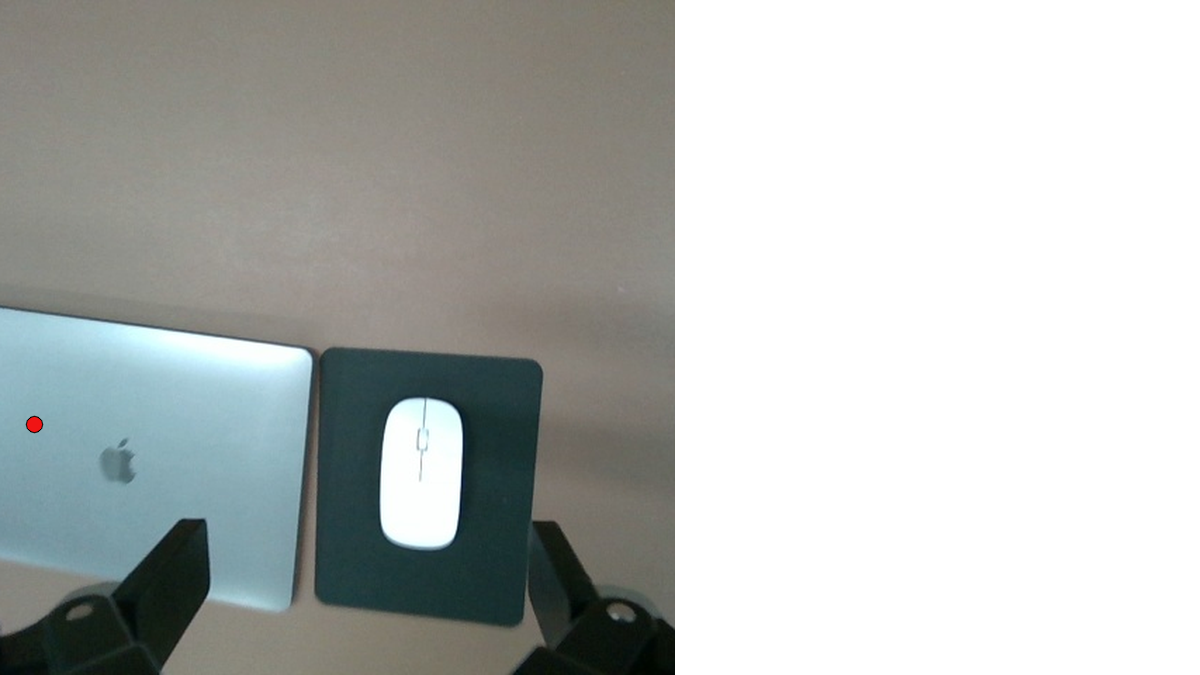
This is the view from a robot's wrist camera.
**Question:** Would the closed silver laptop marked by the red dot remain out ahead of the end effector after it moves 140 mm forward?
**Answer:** yes

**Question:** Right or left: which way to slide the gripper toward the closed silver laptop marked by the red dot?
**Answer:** left

